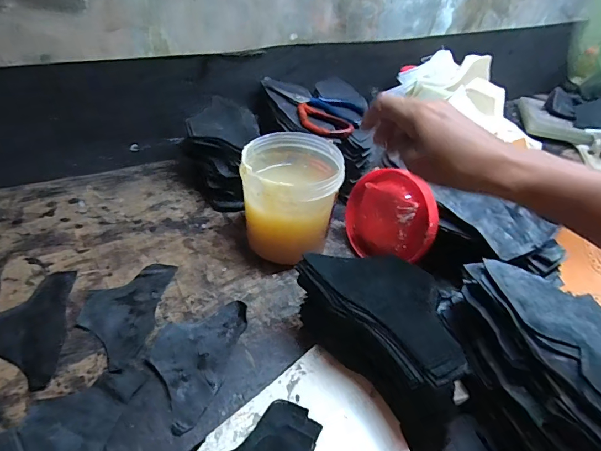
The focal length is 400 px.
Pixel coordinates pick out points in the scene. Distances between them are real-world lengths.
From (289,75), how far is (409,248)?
400 millimetres

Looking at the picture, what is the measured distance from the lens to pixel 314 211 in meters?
0.467

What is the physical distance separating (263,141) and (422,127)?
0.236 m

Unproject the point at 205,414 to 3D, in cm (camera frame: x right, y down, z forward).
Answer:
(-8.7, 17.3, 36.3)

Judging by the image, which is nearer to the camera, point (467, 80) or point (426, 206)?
point (426, 206)

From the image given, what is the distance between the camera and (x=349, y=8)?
27.91 inches

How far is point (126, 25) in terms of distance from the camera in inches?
23.02

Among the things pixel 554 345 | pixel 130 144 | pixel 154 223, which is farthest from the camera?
pixel 130 144

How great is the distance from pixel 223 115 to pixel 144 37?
6.92 inches

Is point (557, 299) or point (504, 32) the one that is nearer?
point (557, 299)

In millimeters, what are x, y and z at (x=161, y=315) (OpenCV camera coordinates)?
(-154, 100, 439)

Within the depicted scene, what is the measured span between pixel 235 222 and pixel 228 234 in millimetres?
25

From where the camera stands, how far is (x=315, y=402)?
0.359 meters

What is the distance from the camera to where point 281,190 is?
431 millimetres

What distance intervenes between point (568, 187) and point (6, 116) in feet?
2.376

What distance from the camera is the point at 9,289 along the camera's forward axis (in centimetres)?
44.9

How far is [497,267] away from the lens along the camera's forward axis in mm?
387

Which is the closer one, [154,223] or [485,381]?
[485,381]

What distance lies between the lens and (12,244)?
19.79 inches

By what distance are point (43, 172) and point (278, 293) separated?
1.559 ft

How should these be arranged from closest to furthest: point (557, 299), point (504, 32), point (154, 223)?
point (557, 299) < point (154, 223) < point (504, 32)

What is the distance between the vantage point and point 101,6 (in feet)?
1.827

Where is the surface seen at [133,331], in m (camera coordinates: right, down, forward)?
(-0.176, 0.111, 0.415)
